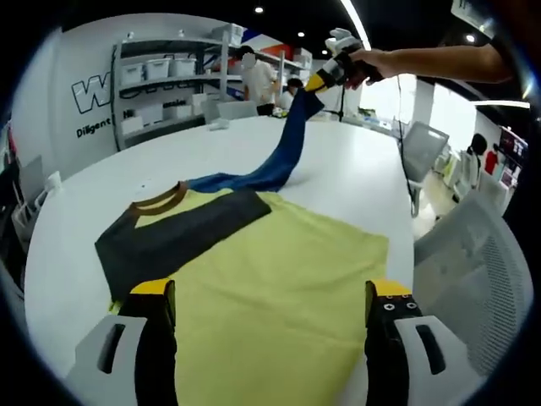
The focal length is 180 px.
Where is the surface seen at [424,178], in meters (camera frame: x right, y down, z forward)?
(0.815, -0.128, 0.711)

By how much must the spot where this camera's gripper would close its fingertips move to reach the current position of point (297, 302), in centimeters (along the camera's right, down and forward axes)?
(3.0, 6.3, 5.6)

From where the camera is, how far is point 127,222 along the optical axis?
24.4cm

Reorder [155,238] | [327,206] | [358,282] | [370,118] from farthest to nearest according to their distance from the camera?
[370,118] > [327,206] > [155,238] > [358,282]

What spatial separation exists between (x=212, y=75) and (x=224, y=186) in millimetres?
2367

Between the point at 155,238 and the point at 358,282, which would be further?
the point at 155,238

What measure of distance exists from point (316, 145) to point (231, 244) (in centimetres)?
61.6

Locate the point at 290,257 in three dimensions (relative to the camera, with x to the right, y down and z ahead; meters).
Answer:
(0.022, 0.075, 0.237)

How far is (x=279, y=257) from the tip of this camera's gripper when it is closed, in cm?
11.4

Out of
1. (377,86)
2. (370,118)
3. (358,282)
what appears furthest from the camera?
(377,86)

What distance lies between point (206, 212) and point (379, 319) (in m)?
0.293

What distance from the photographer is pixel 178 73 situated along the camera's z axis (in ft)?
4.899

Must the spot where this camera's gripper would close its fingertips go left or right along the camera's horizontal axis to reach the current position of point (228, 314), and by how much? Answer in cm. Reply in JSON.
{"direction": "left", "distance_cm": 4.6}

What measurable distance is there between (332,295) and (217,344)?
142 millimetres

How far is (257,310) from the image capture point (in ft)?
0.557

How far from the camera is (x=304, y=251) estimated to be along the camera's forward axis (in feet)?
0.809

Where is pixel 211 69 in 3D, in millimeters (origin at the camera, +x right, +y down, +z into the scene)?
(-981, -2091, 2135)

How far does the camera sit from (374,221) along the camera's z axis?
314 millimetres

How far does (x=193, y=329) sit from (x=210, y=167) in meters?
0.411

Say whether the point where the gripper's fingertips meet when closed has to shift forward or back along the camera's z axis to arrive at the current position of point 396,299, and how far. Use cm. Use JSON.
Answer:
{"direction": "back", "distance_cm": 5.2}

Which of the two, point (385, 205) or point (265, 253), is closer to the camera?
point (265, 253)

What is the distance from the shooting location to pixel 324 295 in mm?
188

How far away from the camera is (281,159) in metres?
0.398

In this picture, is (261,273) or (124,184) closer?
(261,273)

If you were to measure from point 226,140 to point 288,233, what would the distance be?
1.930 feet

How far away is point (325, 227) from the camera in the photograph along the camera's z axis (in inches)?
11.46

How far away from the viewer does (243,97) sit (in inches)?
130.72
